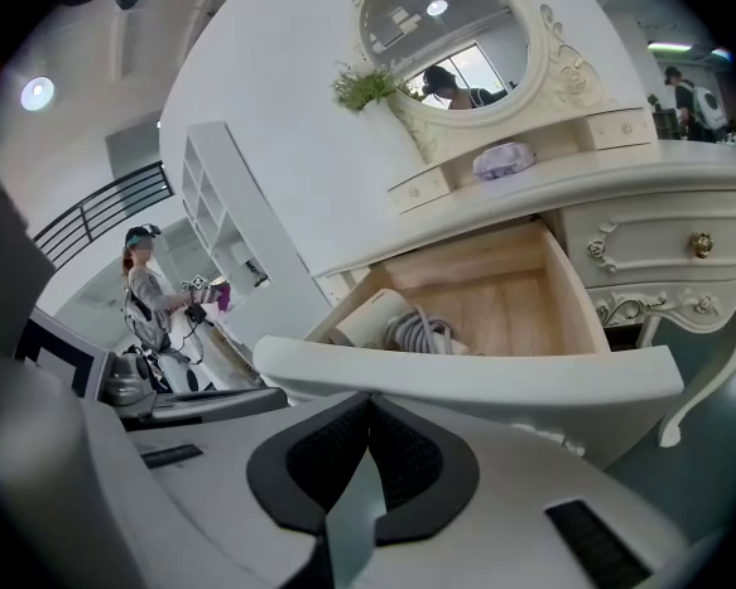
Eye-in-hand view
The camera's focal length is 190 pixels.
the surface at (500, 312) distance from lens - 22 cm
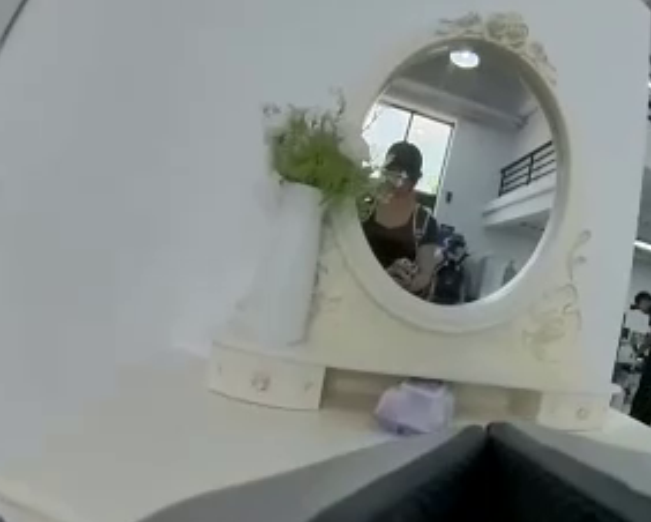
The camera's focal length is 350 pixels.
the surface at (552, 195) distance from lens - 63 cm
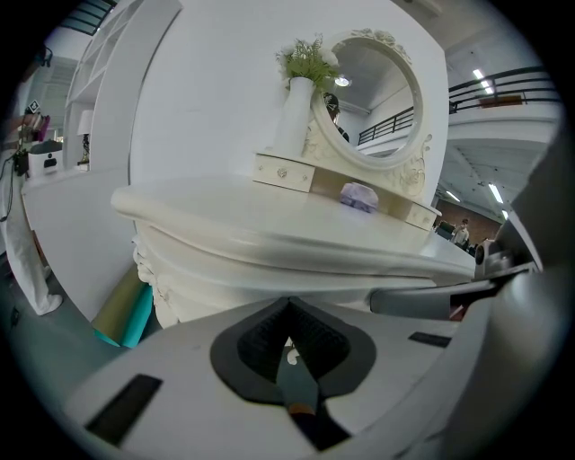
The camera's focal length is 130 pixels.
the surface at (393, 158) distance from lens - 41 cm
